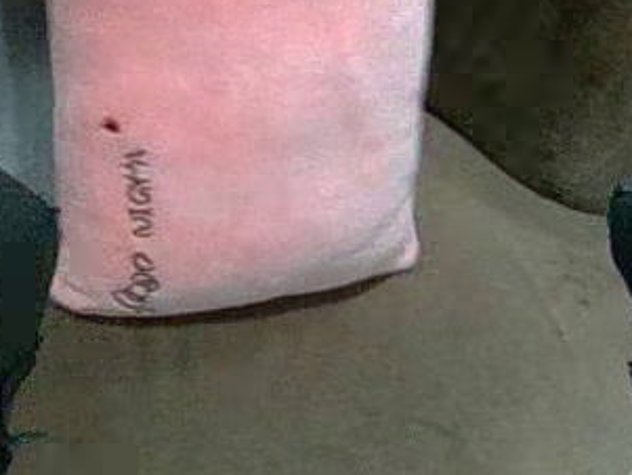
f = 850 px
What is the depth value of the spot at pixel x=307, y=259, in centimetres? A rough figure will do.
58
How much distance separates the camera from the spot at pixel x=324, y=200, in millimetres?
566
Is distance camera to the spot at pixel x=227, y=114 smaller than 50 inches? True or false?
true
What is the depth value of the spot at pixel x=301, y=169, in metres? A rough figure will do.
0.55
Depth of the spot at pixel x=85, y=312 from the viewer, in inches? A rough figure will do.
22
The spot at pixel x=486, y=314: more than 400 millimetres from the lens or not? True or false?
true
